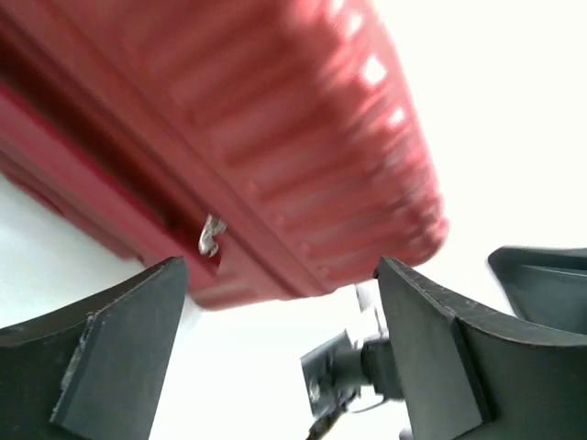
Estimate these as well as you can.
- How far does the suitcase located at (258, 116) sit from the gripper fingertips? Use centimetres.
- approx. 7.7cm
